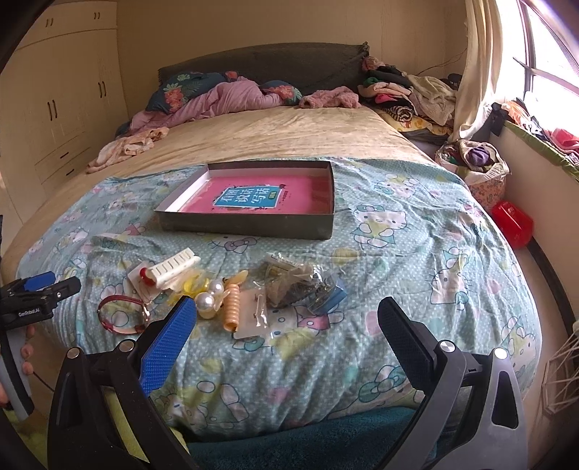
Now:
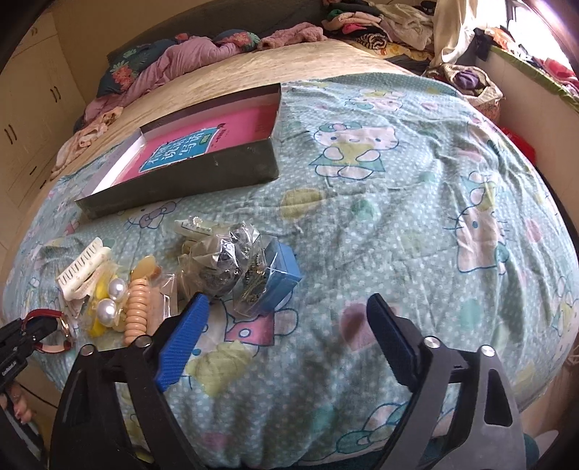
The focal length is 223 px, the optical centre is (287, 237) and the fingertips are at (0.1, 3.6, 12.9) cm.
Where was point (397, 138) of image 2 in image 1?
[406, 221]
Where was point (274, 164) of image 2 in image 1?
[331, 230]
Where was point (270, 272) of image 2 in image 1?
[334, 288]
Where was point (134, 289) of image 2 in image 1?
[231, 290]
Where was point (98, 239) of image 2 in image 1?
[189, 250]
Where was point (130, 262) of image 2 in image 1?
[216, 272]
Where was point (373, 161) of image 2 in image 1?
[389, 236]
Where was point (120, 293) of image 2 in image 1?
[218, 291]
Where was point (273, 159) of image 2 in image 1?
[331, 227]
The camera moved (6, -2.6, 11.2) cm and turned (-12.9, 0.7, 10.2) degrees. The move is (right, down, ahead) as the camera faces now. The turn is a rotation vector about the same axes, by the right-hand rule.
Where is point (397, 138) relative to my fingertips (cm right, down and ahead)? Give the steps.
Same point in image 1: (406, 221)
Lens distortion: too large to triangulate
Estimated depth ≈ 20.7 cm
Right of the camera ≈ 12.1 cm
Down from the camera ≈ -10.9 cm
From the fingertips = (right, down, depth) − fingertips = (12.1, -10.9, 20.7) − (0.1, 3.6, 12.9) = (12.0, -14.5, 7.8) cm
Would the fingertips close on that exact spot? no
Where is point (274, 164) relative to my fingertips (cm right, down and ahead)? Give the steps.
Same point in image 1: (331, 230)
Lens distortion: small
Corrected for the turn = (331, 230) rotated by (12.9, -0.7, -10.2) degrees = (323, 171)
Parallax in x = 323 − 274 = 49 px
Pixels from centre = 323 − 287 = 36 px
Depth = (focal length × move right − pixels from centre × move ahead) / parallax = (223 × 6 − 36 × 11.2) / 49 = (1338 − 403.2) / 49 = 934.8 / 49 = 19.1 cm
Right of the camera ≈ -1.1 cm
Down from the camera ≈ -6.5 cm
From the fingertips = (right, down, depth) − fingertips = (-1.1, -6.5, 19.1) − (0.1, 3.6, 12.9) = (-1.2, -10.1, 6.2) cm
Would the fingertips close on that exact spot? no
